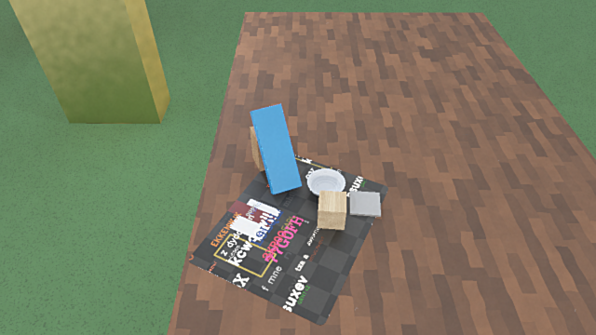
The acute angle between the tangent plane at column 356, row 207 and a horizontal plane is 0 degrees.
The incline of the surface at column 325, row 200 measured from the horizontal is 0 degrees.
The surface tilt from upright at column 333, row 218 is 0 degrees.
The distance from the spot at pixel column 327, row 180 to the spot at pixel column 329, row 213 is 13 centimetres.
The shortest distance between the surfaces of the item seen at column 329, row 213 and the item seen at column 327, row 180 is 1 centimetre.
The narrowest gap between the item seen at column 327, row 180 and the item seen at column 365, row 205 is 2 centimetres.
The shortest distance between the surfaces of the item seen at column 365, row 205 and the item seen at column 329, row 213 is 1 centimetre.
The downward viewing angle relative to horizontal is 44 degrees.
